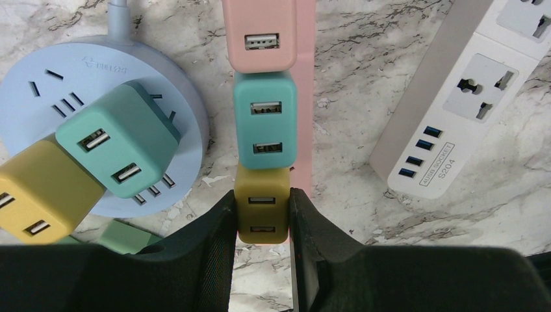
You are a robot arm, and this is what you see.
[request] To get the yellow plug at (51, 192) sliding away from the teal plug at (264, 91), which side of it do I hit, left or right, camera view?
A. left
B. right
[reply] B.
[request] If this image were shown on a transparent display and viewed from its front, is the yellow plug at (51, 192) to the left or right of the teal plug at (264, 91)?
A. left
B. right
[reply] A.
